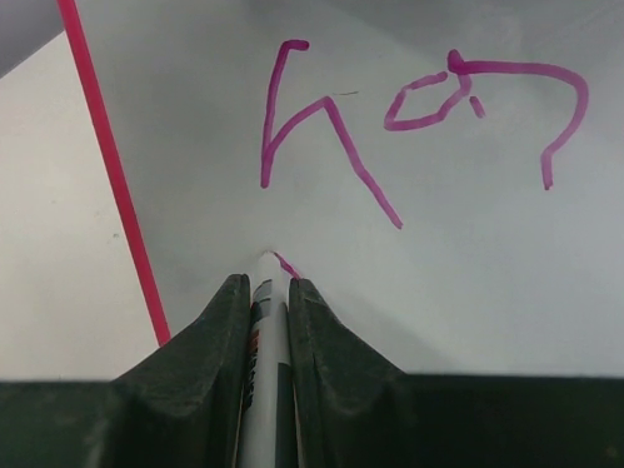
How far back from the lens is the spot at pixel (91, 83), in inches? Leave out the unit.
6.9
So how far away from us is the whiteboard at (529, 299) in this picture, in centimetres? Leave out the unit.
17.8
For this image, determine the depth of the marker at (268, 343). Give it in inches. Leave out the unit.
4.2
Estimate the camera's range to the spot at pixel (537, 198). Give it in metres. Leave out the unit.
0.168
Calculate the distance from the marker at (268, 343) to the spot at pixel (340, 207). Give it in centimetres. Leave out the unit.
8.1
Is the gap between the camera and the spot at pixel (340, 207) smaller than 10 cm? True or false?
False
